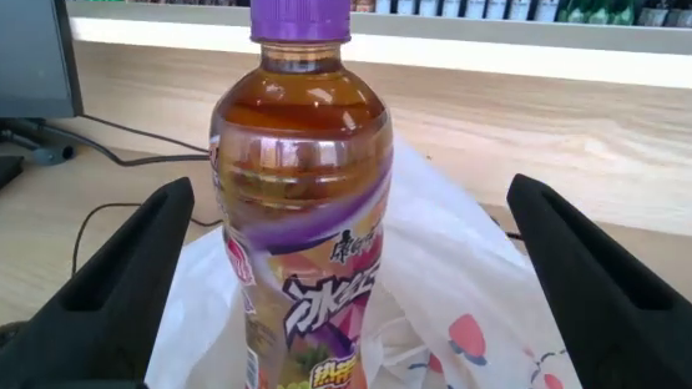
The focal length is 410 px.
Q1. Where along the depth axis is the bottle @ (299, 231), counting from the camera?
A1. Roughly 0.12 m.

Q2. Of pixel (676, 327) and pixel (464, 242), which is a longer way from the camera?
A2. Pixel (464, 242), it's more distant.

Q3. Taking depth into account, what's the distance between the bottle @ (299, 231) and pixel (318, 317)?
A3. About 0.04 m.

Q4. Where along the depth axis is pixel (72, 363), counting from the camera?
A4. Depth: 0.06 m.

Q5. Which object, pixel (318, 317) or pixel (14, 125), has more distance to the camera?
A5. Pixel (14, 125) is further.

